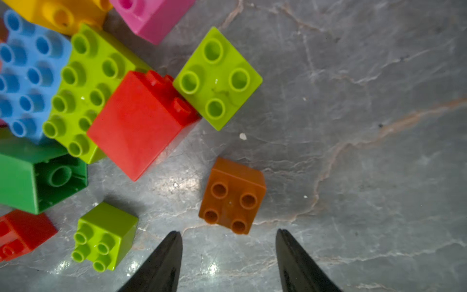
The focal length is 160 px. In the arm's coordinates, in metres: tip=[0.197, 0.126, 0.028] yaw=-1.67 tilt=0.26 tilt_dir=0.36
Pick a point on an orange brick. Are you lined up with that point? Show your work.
Orange brick: at (236, 187)
Where the gripper would land: (233, 214)
Error right in the image ≈ 0.003 m
Error up in the image ≈ 0.030 m
Image right, in the arm's axes = (cos(yaw), sin(yaw)) = (cos(-1.67), sin(-1.67)) = (-0.099, -0.995)
Image up, in the arm's axes = (-sin(yaw), cos(yaw)) = (0.995, -0.099)
Move = error right × image right + error up × image up = 0.003 × (-0.099, -0.995) + 0.030 × (0.995, -0.099) = (0.030, -0.006) m
New position = tip + move = (0.197, 0.126) + (0.030, -0.006) = (0.227, 0.120) m
Length of the move = √(0.030² + (-0.006)²) = 0.031 m
Lined up (within 0.02 m)? 0.031 ≥ 0.02, so no
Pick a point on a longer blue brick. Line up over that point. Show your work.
Longer blue brick: at (36, 50)
Where the gripper would land: (233, 214)
Error right in the image ≈ -0.098 m
Error up in the image ≈ 0.095 m
Image right, in the arm's axes = (cos(yaw), sin(yaw)) = (cos(-1.67), sin(-1.67)) = (-0.099, -0.995)
Image up, in the arm's axes = (-sin(yaw), cos(yaw)) = (0.995, -0.099)
Move = error right × image right + error up × image up = -0.098 × (-0.099, -0.995) + 0.095 × (0.995, -0.099) = (0.104, 0.088) m
New position = tip + move = (0.197, 0.126) + (0.104, 0.088) = (0.301, 0.214) m
Length of the move = √(0.104² + 0.088²) = 0.136 m
Already lined up (within 0.02 m)? 0.136 ≥ 0.02, so no
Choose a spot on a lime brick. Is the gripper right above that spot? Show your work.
Lime brick: at (104, 235)
Where the gripper would land: (233, 214)
Error right in the image ≈ -0.087 m
Error up in the image ≈ -0.012 m
Image right, in the arm's axes = (cos(yaw), sin(yaw)) = (cos(-1.67), sin(-1.67)) = (-0.099, -0.995)
Image up, in the arm's axes = (-sin(yaw), cos(yaw)) = (0.995, -0.099)
Move = error right × image right + error up × image up = -0.087 × (-0.099, -0.995) + (-0.012) × (0.995, -0.099) = (-0.003, 0.088) m
New position = tip + move = (0.197, 0.126) + (-0.003, 0.088) = (0.194, 0.214) m
Length of the move = √((-0.003)² + 0.088²) = 0.088 m
Lined up (within 0.02 m)? 0.088 ≥ 0.02, so no
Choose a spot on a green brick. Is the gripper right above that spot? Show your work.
Green brick: at (218, 80)
Where the gripper would land: (233, 214)
Error right in the image ≈ -0.006 m
Error up in the image ≈ 0.081 m
Image right, in the arm's axes = (cos(yaw), sin(yaw)) = (cos(-1.67), sin(-1.67)) = (-0.099, -0.995)
Image up, in the arm's axes = (-sin(yaw), cos(yaw)) = (0.995, -0.099)
Move = error right × image right + error up × image up = -0.006 × (-0.099, -0.995) + 0.081 × (0.995, -0.099) = (0.081, -0.002) m
New position = tip + move = (0.197, 0.126) + (0.081, -0.002) = (0.278, 0.124) m
Length of the move = √(0.081² + (-0.002)²) = 0.081 m
Lined up (within 0.02 m)? 0.081 ≥ 0.02, so no
